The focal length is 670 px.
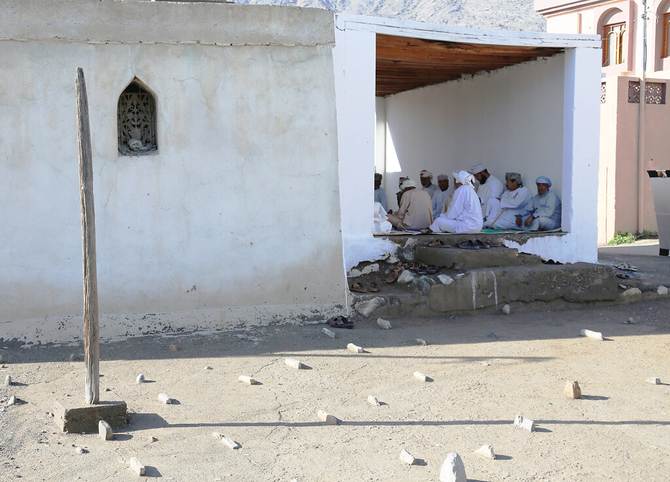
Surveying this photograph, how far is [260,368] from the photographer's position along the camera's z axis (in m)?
5.18

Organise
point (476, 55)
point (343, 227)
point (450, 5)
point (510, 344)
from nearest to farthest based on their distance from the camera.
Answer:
1. point (510, 344)
2. point (343, 227)
3. point (476, 55)
4. point (450, 5)

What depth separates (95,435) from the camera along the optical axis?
379 centimetres

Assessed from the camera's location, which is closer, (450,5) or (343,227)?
(343,227)

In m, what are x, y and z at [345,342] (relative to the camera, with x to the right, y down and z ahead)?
(0.09, 0.90, 5.95)

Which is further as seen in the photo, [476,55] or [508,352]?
[476,55]

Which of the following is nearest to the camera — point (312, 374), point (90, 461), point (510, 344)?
point (90, 461)

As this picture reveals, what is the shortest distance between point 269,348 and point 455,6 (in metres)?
79.2

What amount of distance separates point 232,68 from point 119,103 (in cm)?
108

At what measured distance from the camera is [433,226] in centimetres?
886

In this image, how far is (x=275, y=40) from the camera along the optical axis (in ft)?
21.0

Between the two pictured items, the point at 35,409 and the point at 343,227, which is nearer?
the point at 35,409

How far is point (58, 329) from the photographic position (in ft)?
19.1

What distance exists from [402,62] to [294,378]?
569 cm

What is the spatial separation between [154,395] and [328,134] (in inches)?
126

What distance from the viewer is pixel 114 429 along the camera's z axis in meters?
3.88

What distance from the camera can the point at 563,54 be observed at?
28.9 ft

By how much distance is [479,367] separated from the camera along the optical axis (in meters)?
5.22

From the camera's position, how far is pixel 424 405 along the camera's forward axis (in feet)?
14.2

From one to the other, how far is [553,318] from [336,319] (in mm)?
2327

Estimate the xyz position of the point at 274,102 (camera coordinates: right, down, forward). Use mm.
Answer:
(-578, -1323, 6445)

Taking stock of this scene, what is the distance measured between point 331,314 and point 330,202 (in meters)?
1.12

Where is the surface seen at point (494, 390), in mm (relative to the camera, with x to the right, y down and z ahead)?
(1100, 1028, 4637)
